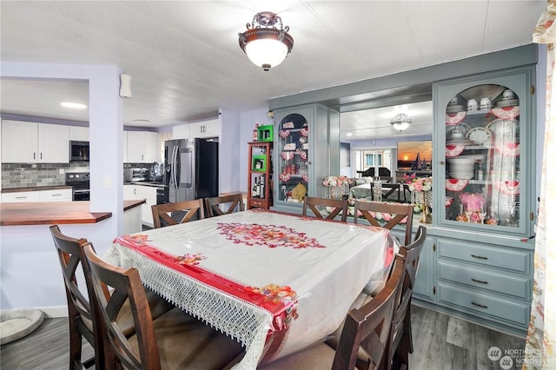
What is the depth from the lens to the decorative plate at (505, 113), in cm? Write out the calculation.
Edges: (491, 112), (519, 110)
Actual span across the line of sight ~ 22.6 cm
Apparent span = sqrt((519 - 491)**2 + (112 - 110)**2) = 28 px
Focal length ~ 260 px
Distance from the camera = focal length * actual span / apparent span = 260 * 22.6 / 28 = 209.9 cm
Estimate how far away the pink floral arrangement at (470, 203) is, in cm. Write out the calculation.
Edges: (460, 201), (484, 201)
Actual span across the line of sight ~ 21.4 cm
Apparent span = 484 - 460 = 24 px
Distance from the camera = focal length * actual span / apparent span = 260 * 21.4 / 24 = 231.8 cm
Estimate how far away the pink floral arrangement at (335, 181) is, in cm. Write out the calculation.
Edges: (322, 181), (351, 181)
Actual span across the line of sight ~ 35.8 cm
Apparent span = 351 - 322 = 29 px
Distance from the camera = focal length * actual span / apparent span = 260 * 35.8 / 29 = 321.0 cm
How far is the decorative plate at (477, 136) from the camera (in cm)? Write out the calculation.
Edges: (466, 135), (491, 135)
Actual span across the line of sight ~ 21.9 cm
Apparent span = 491 - 466 = 25 px
Distance from the camera = focal length * actual span / apparent span = 260 * 21.9 / 25 = 227.8 cm
